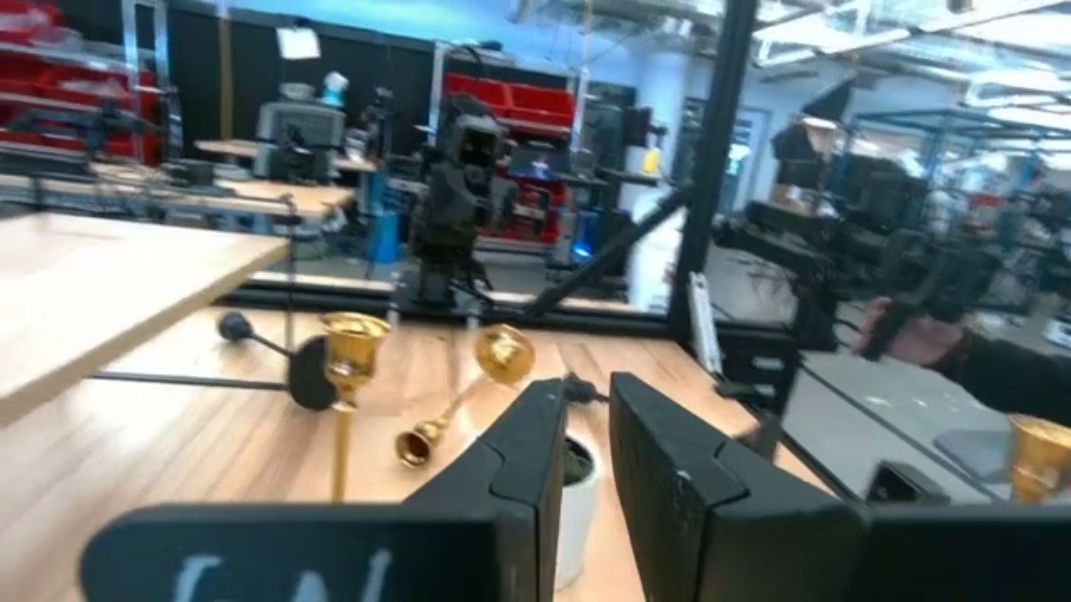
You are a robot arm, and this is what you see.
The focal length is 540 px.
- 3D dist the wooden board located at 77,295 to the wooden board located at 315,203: 193.4 cm.
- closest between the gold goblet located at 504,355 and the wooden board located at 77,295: The wooden board.
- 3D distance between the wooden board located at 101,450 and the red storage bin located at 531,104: 465.9 cm.
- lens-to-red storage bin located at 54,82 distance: 395.5 cm.
